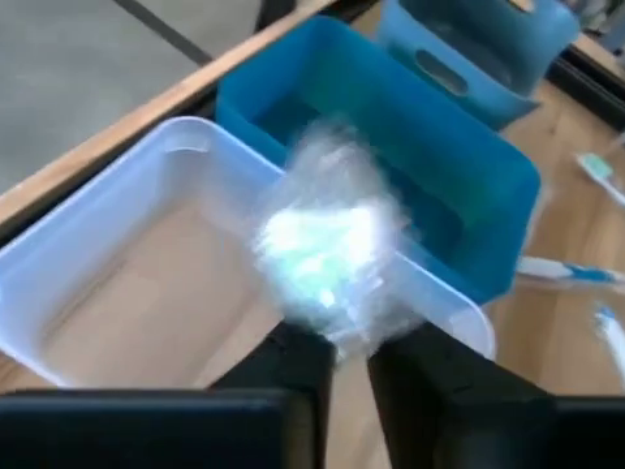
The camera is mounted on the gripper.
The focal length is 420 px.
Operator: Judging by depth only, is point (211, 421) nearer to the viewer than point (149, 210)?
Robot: yes
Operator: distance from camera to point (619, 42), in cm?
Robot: about 54 cm
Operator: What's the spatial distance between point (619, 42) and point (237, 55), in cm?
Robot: about 52 cm
